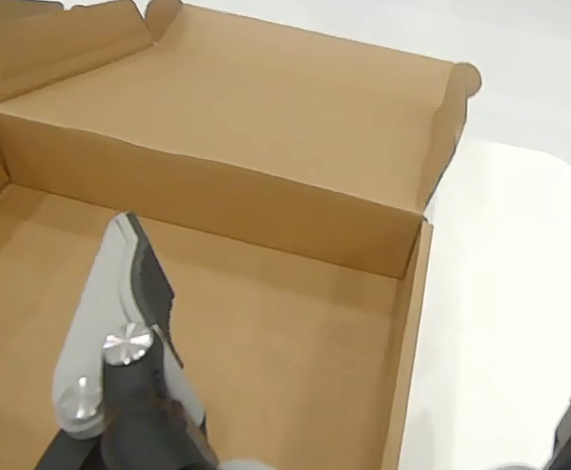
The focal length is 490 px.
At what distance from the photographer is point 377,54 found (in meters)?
0.493

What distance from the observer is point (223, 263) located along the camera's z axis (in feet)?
1.167

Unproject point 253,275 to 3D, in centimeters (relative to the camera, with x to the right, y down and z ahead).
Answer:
(-1.8, 2.8, 34.9)

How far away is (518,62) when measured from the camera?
1.746 meters

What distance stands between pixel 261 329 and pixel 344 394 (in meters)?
0.067

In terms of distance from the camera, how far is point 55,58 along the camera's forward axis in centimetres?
39.5

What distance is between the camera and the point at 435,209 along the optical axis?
0.388m

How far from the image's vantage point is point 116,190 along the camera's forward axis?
37.4cm

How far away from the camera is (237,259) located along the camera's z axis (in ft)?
1.173

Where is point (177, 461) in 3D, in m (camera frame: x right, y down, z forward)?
(-0.015, 0.033, 0.075)

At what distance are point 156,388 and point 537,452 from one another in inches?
10.81

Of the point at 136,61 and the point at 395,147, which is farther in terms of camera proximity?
the point at 136,61

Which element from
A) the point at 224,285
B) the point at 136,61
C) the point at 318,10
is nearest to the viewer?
the point at 224,285

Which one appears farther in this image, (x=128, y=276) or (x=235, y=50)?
(x=235, y=50)

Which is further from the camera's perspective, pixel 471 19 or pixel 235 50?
pixel 471 19

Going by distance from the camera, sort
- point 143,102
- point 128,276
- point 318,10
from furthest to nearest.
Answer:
1. point 318,10
2. point 143,102
3. point 128,276

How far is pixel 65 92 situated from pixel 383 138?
9.85 inches

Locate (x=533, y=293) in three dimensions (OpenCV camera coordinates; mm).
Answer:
(187, 45, 340)

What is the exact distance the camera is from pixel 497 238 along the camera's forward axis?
0.370m

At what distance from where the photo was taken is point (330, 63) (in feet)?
1.595

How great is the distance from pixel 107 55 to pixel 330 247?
0.275 metres

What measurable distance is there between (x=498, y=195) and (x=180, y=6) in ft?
1.275

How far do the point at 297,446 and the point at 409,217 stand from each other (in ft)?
0.486
